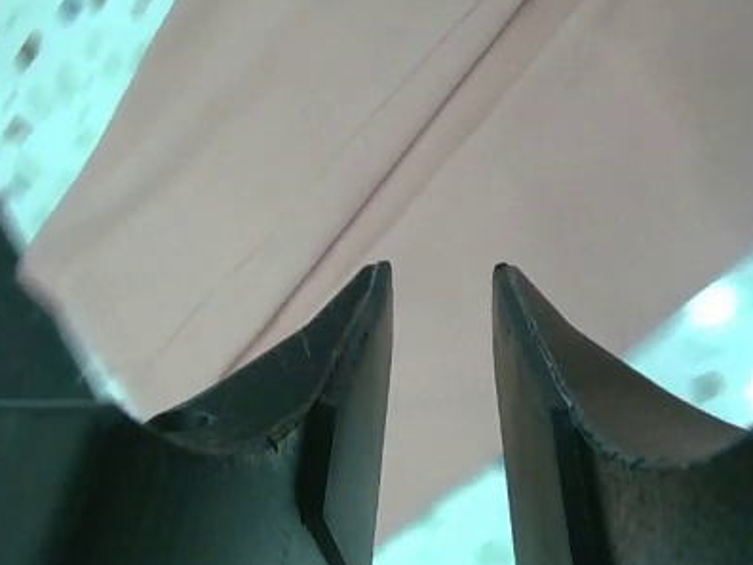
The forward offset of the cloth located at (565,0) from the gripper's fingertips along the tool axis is 127 millimetres.
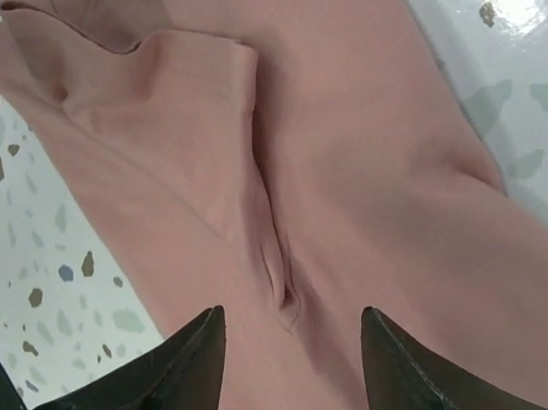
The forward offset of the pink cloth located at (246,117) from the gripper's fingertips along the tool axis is 86 millimetres.
